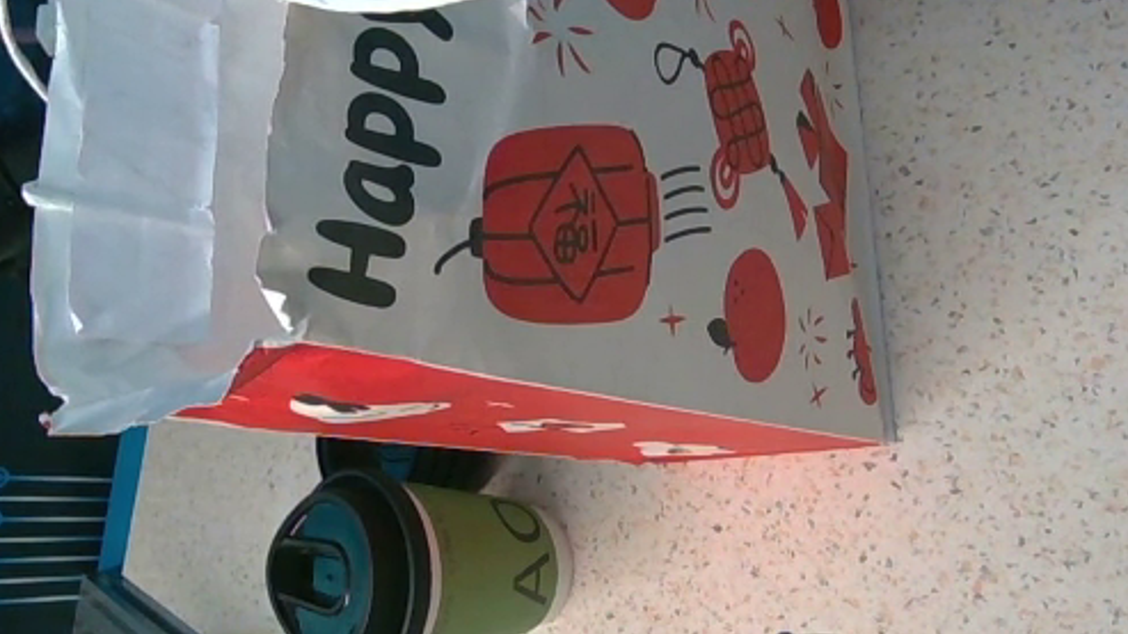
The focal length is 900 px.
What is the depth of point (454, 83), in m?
0.18
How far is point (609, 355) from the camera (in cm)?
21.1
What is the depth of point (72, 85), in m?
0.25
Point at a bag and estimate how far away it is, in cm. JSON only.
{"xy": [538, 177], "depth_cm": 18.9}
